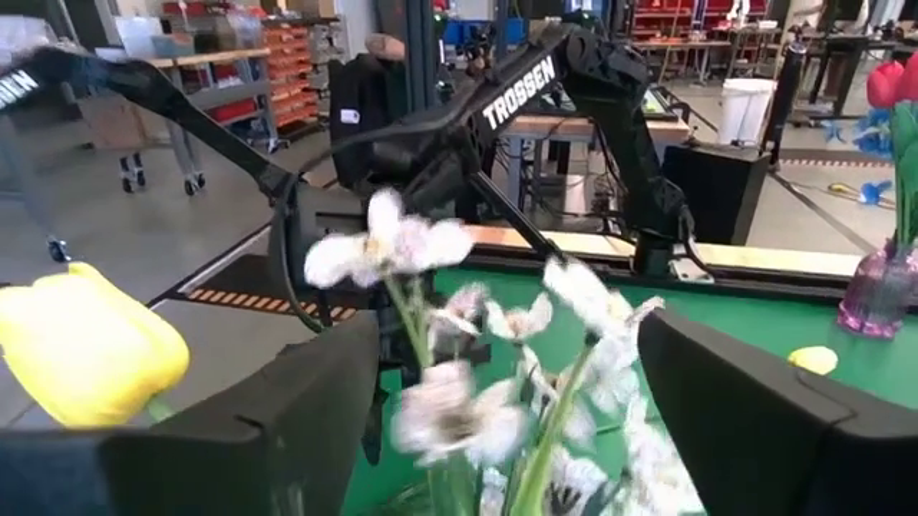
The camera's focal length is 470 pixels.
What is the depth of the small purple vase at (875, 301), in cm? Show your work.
Physical size ≈ 12.2 cm
Edges: (863, 335), (896, 248)
Size in the image = √((896 − 863)² + (335 − 248)²) = 93 px
Depth = focal length × physical size ÷ size in the image = 470 × 12.2 ÷ 93 = 61.7 cm
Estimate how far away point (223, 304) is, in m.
2.357
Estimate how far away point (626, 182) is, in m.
0.634
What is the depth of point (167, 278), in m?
2.578
